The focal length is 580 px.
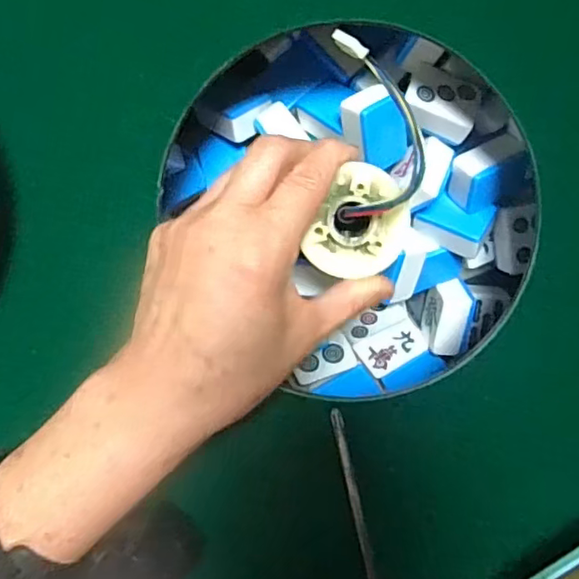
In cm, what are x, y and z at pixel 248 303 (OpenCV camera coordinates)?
(-1.6, 0.5, 24.4)

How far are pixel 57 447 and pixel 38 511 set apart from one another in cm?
2.4

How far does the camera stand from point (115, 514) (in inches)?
10.21

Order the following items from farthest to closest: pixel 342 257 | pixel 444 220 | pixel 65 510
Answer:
1. pixel 444 220
2. pixel 342 257
3. pixel 65 510

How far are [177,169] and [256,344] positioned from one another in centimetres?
18.4

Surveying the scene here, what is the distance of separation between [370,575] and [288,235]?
0.192 m

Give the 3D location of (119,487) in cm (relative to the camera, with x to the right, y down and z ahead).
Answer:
(-6.9, 8.0, 25.6)

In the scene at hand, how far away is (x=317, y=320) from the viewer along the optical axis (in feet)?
0.911

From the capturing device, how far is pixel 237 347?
25.2 centimetres

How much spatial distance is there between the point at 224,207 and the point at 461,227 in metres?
0.176

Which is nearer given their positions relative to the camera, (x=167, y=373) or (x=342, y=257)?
(x=167, y=373)

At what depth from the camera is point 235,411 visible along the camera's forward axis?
0.263 m

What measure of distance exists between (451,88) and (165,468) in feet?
0.854

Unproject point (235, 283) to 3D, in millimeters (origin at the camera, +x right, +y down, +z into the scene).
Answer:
(-22, -3, 242)

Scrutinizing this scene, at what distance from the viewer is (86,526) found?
25.7 centimetres

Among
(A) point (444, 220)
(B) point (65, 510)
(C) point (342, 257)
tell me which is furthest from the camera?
(A) point (444, 220)

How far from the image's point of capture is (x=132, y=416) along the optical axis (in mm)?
256

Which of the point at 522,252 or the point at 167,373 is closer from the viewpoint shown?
the point at 167,373

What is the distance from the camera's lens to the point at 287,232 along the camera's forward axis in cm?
25.0

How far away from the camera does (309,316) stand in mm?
274

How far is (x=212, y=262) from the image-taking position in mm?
245

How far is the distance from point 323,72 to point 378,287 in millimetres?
169

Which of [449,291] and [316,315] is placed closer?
[316,315]
